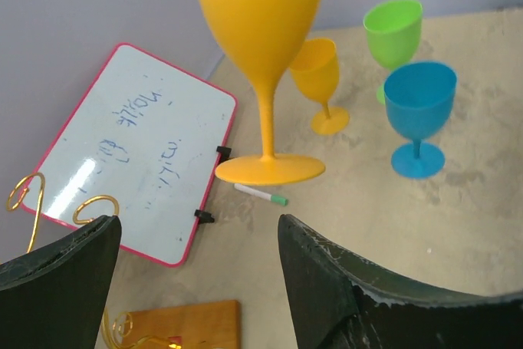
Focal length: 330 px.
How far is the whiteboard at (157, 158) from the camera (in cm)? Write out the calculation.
True size ~ 29.7 cm
Edge pixels: (66, 123), (212, 180)
Size in pixels = sqrt((212 - 66)**2 + (180 - 123)**2) = 157 px
Distance = focal length * true size / size in pixels = 330 * 29.7 / 157 = 62.4 cm
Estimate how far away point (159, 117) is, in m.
0.685
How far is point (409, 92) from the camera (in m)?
0.452
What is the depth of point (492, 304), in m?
0.040
